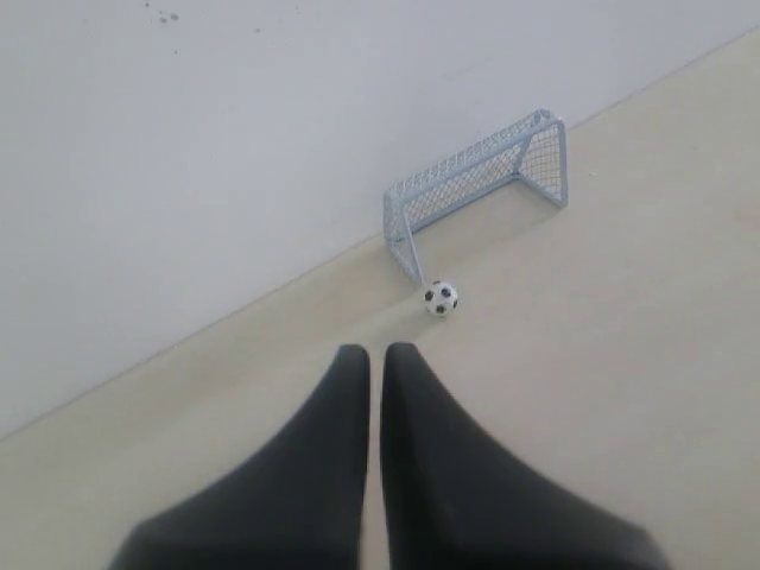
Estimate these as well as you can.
Q: Is the breadth of the soccer ball smaller than 9 centimetres? (Y/N)
A: Y
